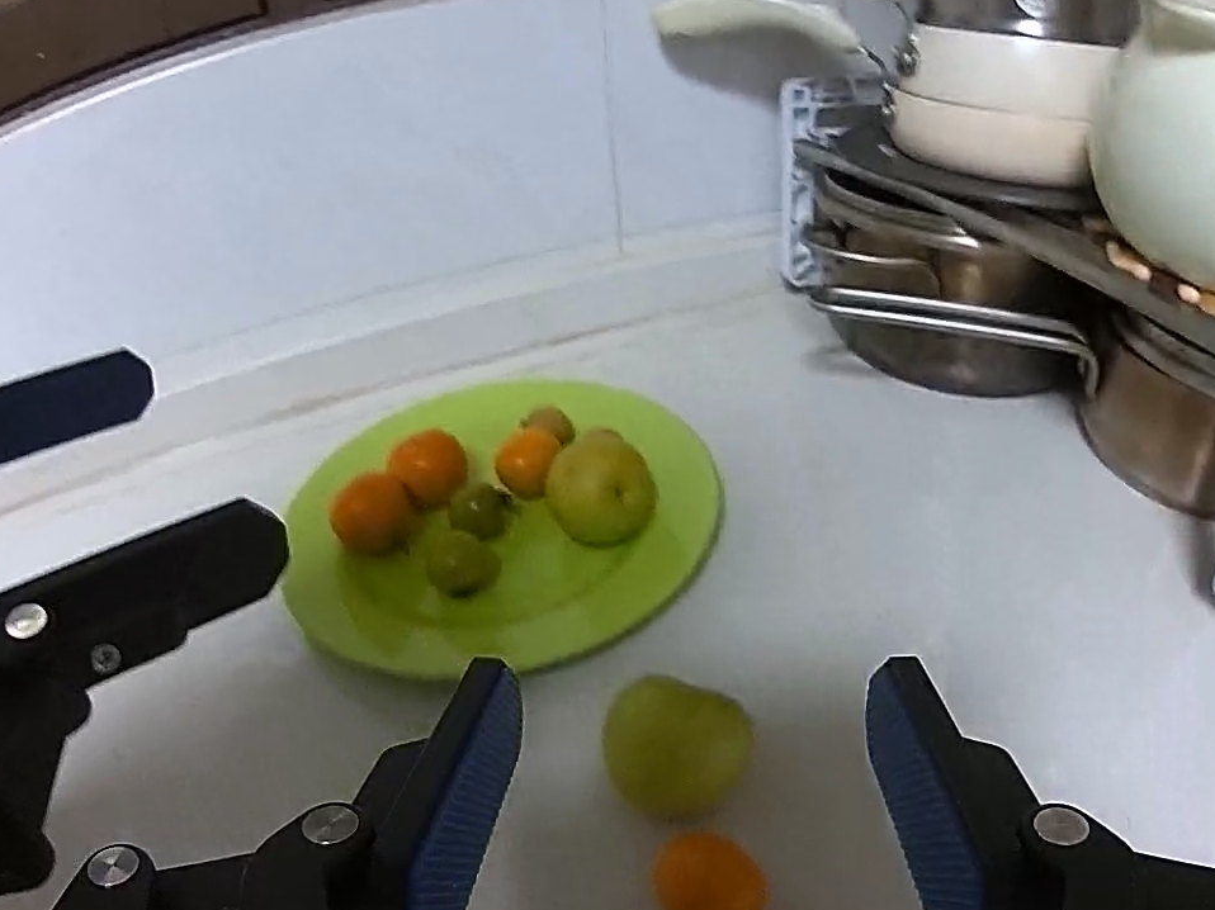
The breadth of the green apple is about 5.1 cm.
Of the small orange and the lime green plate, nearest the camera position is the small orange.
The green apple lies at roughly 33.3 cm from the camera.
